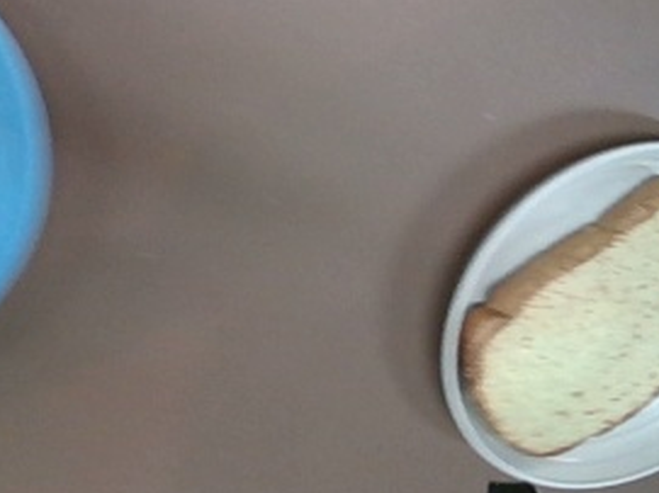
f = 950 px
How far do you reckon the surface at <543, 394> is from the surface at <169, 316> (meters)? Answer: Approximately 0.200 meters.
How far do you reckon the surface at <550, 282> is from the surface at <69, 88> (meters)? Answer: Approximately 0.249 meters.
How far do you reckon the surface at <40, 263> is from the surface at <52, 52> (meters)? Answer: Approximately 0.098 meters.
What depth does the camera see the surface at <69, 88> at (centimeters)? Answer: Approximately 39.0 centimeters.
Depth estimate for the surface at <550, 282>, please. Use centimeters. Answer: It's 47.5 centimeters away.
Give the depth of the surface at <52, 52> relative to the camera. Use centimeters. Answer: Somewhere near 38.1 centimeters.
